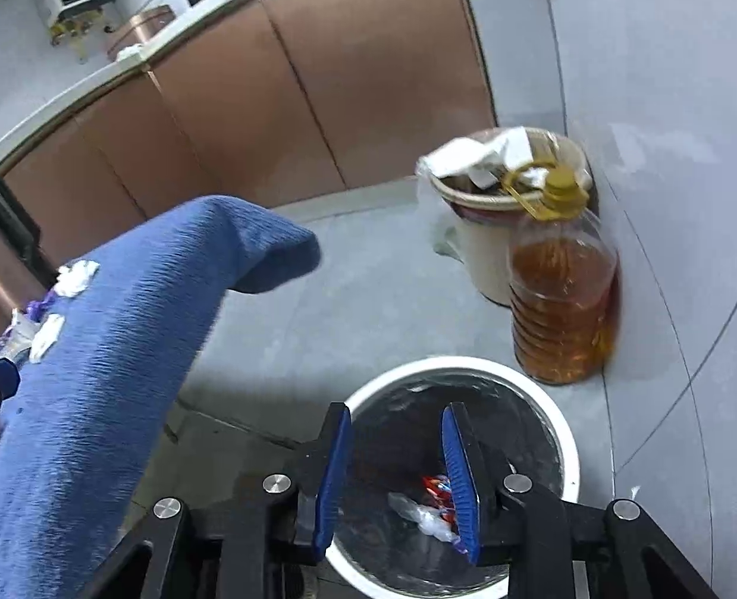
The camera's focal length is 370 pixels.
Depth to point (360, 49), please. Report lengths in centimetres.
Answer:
I'd estimate 72.5 centimetres.
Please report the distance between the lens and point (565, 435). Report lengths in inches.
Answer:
Looks like 10.3 inches.
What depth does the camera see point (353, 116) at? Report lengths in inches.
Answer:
Its depth is about 34.3 inches.
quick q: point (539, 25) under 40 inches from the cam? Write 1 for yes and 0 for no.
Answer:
1
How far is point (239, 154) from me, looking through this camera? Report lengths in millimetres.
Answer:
1012 millimetres from the camera.
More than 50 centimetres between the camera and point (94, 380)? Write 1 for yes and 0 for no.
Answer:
0
